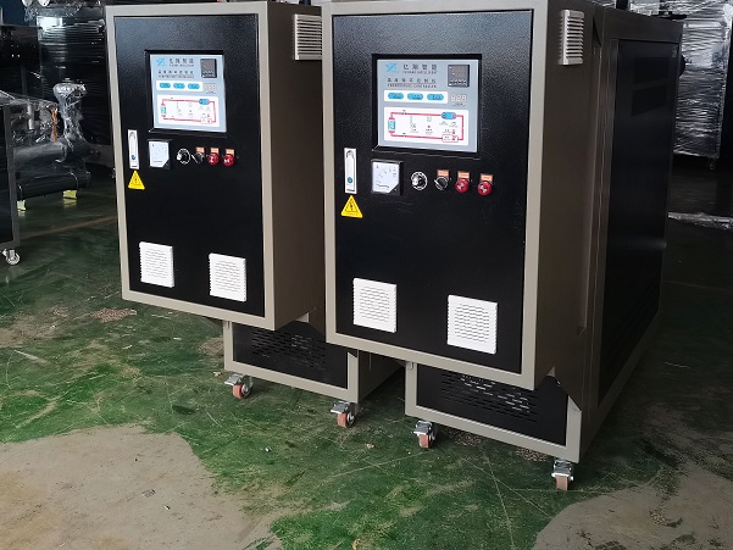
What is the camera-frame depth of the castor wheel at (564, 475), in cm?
213.6
